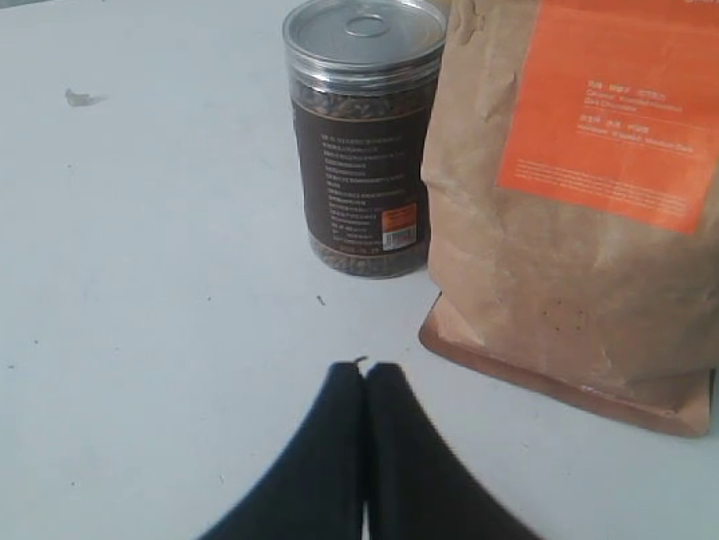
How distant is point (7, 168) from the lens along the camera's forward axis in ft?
1.393

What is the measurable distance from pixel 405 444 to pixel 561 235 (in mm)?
155

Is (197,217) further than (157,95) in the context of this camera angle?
No

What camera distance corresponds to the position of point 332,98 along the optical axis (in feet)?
0.860

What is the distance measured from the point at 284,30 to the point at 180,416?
6.61 inches

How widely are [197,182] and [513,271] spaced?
228mm

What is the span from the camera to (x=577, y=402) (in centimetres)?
26.9

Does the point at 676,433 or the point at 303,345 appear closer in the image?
the point at 676,433

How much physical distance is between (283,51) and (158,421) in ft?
1.154

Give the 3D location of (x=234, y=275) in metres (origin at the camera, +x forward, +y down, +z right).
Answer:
(0.337, 0.003, -0.064)

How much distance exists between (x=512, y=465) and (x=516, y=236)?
0.285ft

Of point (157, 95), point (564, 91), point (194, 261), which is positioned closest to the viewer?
point (564, 91)

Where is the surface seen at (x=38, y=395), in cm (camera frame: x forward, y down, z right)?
(28.8, 5.4, -13.8)

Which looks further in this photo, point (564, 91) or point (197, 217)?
point (197, 217)

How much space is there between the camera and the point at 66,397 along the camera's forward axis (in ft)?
0.941

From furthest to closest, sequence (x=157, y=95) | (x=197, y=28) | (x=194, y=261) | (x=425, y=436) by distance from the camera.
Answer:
(x=197, y=28) > (x=157, y=95) > (x=194, y=261) > (x=425, y=436)

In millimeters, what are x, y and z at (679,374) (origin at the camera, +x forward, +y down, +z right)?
(249, 38, 118)

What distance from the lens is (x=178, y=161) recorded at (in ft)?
1.373

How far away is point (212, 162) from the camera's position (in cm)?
41.5

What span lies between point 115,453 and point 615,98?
0.225m

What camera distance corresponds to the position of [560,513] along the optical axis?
23.8 cm

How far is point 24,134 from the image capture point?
0.454m

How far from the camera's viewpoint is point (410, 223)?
1.008 ft
